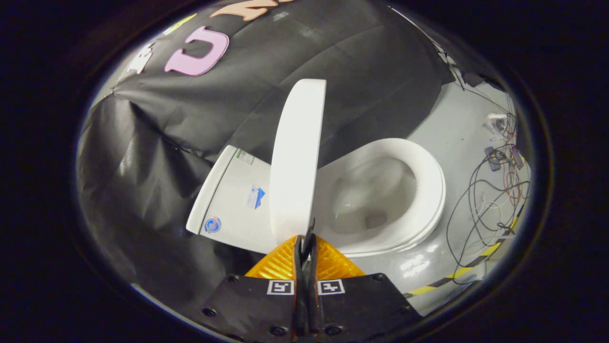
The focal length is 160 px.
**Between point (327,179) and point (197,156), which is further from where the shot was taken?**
point (197,156)

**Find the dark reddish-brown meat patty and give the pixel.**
dark reddish-brown meat patty not found

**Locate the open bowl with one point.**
(371,200)

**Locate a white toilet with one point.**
(380,238)

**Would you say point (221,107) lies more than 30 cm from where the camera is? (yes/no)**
yes

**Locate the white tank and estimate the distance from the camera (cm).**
(233,200), 41.2 cm

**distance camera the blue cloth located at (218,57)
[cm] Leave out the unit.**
not visible

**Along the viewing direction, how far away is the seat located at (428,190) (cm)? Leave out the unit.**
21.4

